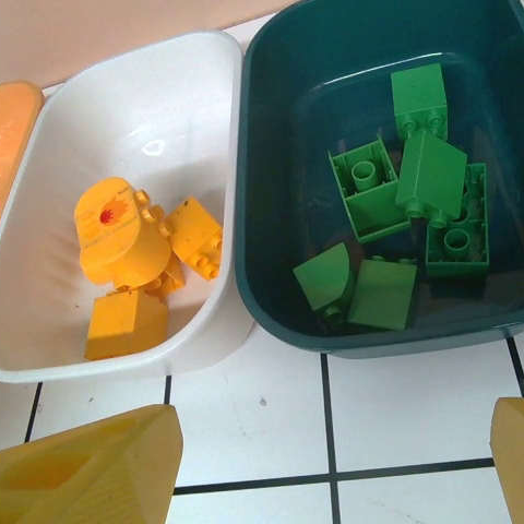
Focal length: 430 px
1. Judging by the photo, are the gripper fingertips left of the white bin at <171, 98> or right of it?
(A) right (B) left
(A) right
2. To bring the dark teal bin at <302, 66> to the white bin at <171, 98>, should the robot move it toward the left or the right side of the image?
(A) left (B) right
(A) left
